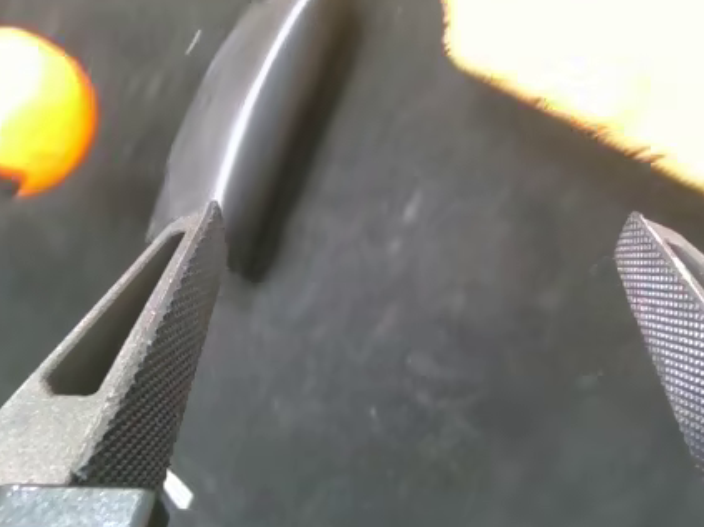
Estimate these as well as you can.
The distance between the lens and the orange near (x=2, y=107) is 240 mm.
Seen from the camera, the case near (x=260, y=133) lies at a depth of 285 mm.
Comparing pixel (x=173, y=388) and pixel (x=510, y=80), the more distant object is pixel (x=510, y=80).
